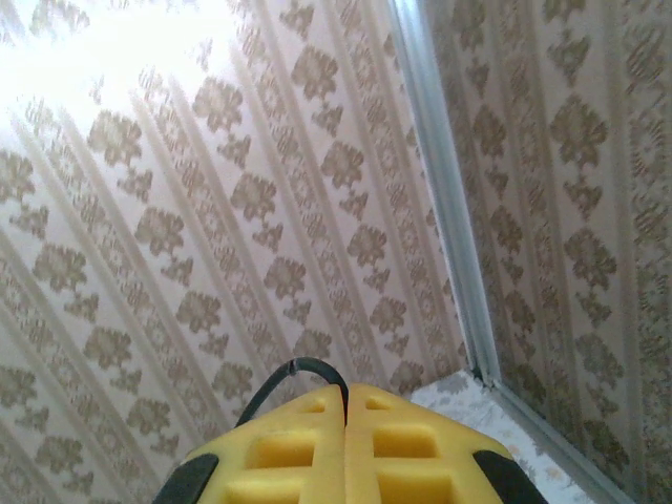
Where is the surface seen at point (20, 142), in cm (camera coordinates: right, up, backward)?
(-39.9, 13.7, -50.7)

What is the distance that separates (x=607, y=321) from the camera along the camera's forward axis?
439 millimetres

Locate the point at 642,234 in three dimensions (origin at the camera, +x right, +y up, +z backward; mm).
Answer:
(267, 15, -357)

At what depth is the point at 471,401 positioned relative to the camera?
2.241 feet

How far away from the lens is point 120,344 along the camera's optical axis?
0.61m

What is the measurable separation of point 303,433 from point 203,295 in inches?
23.03

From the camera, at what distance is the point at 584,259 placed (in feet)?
1.43

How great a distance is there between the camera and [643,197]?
1.128 feet

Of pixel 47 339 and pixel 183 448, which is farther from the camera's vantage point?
pixel 183 448

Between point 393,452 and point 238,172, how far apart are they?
1.818 ft

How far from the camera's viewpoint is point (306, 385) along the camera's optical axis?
27.88 inches

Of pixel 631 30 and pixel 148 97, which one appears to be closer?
pixel 631 30

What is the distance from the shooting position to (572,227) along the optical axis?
436 mm

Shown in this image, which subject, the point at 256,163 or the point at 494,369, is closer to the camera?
the point at 256,163

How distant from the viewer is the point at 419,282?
70.9 cm

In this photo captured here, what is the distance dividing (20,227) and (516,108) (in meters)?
0.63

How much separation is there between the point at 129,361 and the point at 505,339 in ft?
1.98

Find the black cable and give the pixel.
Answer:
(299, 364)
